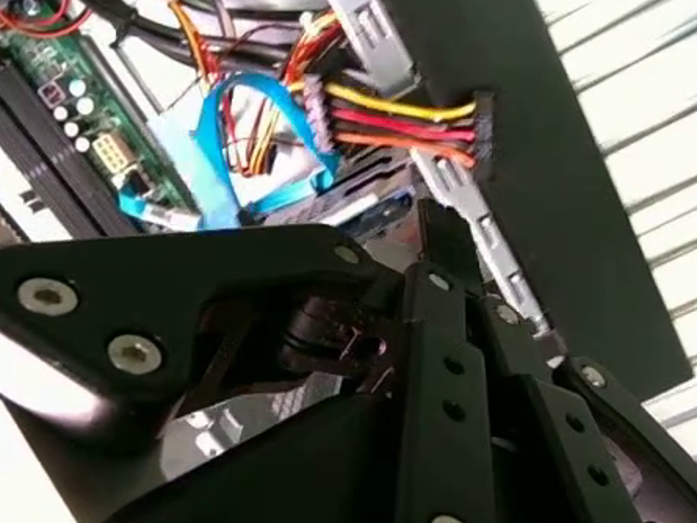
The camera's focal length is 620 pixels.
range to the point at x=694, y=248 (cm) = 36.9
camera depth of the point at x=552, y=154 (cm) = 17.8
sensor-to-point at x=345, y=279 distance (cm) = 11.1
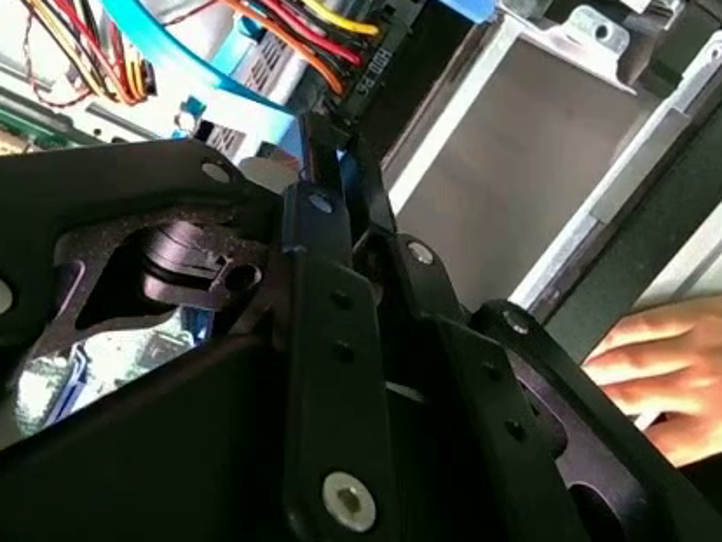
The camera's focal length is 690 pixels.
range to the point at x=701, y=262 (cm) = 43.1
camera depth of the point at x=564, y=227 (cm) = 18.1
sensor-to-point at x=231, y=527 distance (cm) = 6.7
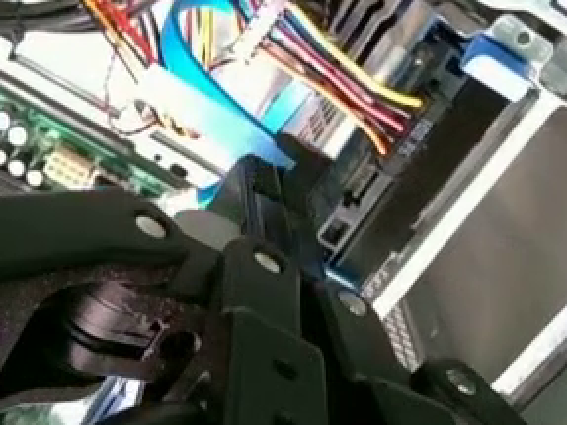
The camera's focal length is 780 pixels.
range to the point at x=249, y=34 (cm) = 19.3
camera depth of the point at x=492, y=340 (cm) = 29.1
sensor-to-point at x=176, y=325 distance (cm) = 11.3
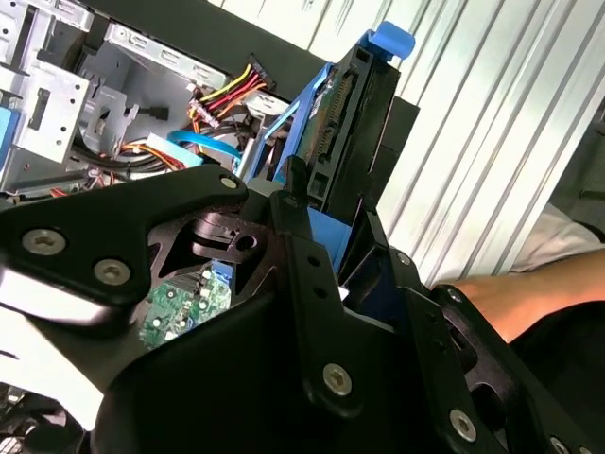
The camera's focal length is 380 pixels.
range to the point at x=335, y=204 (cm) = 13.9
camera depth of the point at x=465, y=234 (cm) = 48.1
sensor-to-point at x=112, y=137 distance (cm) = 35.6
